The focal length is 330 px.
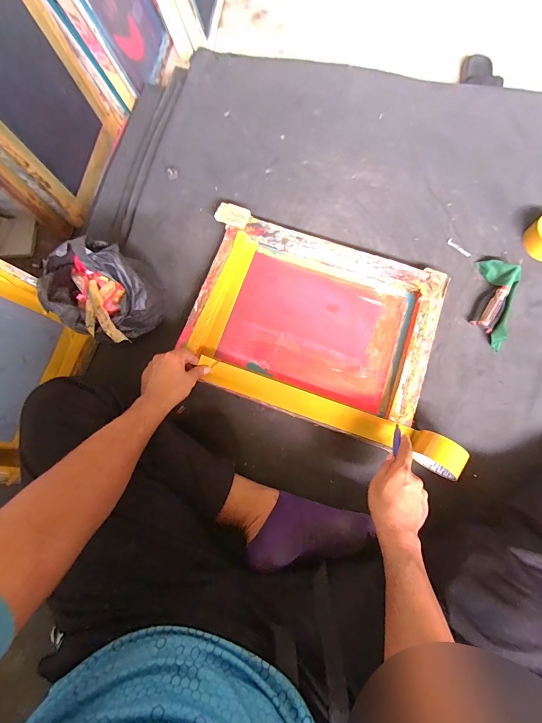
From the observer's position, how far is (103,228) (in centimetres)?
78.9

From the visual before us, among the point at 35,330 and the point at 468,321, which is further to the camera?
the point at 468,321

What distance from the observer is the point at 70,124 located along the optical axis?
2.762 ft

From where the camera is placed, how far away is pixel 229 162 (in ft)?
2.60

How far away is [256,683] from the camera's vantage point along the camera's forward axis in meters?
0.34

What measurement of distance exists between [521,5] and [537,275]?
1060 mm

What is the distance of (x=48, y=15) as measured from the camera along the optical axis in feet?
2.33

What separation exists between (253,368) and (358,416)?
22.6 centimetres

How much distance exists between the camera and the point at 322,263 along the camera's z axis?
71.9 centimetres

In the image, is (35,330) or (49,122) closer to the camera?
(35,330)

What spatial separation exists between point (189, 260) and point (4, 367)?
0.40 metres

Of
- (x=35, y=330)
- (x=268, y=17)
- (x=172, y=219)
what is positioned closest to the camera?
(x=35, y=330)

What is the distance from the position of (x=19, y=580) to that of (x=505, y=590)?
1.839 feet

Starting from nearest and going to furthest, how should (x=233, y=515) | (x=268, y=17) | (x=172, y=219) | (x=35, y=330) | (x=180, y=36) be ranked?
1. (x=233, y=515)
2. (x=35, y=330)
3. (x=172, y=219)
4. (x=180, y=36)
5. (x=268, y=17)

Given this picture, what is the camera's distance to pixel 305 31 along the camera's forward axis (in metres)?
1.10

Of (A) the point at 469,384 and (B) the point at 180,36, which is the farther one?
(B) the point at 180,36

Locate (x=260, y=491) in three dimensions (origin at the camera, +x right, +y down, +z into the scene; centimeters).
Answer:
(-1.8, 22.4, 56.7)

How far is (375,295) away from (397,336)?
10.2 cm

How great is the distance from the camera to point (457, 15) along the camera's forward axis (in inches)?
43.13

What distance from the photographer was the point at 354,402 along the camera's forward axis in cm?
66.3

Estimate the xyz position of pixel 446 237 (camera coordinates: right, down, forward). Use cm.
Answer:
(39.5, -27.7, 74.3)

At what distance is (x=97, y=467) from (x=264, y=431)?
0.997ft

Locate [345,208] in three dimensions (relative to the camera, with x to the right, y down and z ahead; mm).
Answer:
(173, -356, 773)
